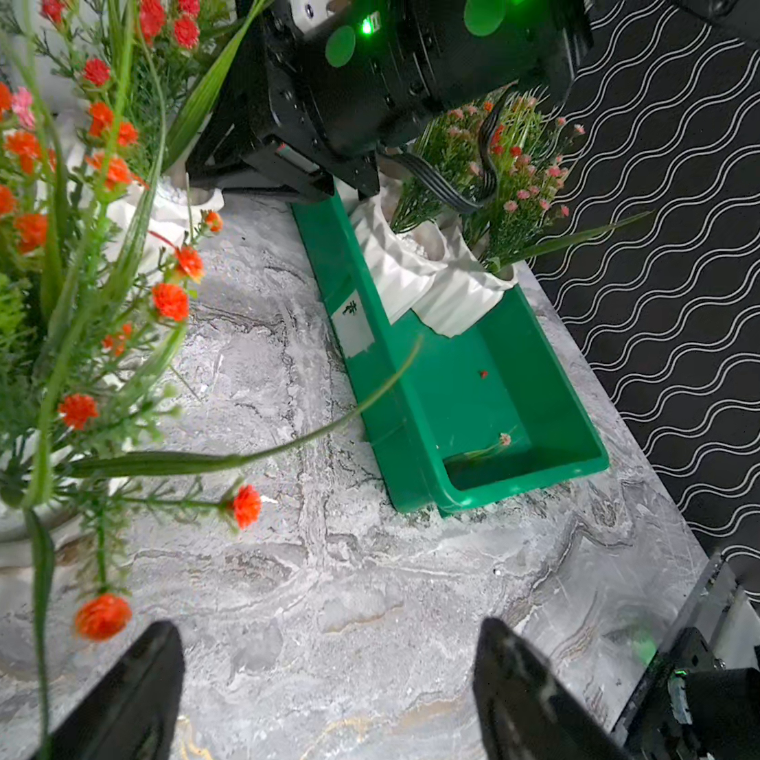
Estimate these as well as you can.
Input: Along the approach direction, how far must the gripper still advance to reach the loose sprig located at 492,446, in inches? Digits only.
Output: 12.3
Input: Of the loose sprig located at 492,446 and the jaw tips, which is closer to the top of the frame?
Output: the loose sprig located at 492,446
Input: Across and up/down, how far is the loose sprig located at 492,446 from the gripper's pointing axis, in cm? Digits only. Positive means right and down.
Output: 15.4, 15.8
